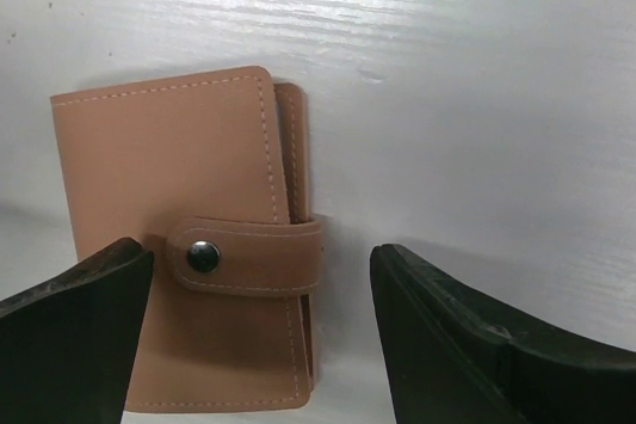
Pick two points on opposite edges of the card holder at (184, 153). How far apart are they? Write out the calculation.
Physical size ≈ 10.7 cm
Edge pixels: (175, 78), (221, 411)
Size in the image = √((221 − 175)² + (411 − 78)²) = 336 px
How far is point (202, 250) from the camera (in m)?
0.15
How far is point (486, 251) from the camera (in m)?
0.16
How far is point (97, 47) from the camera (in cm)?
17.1
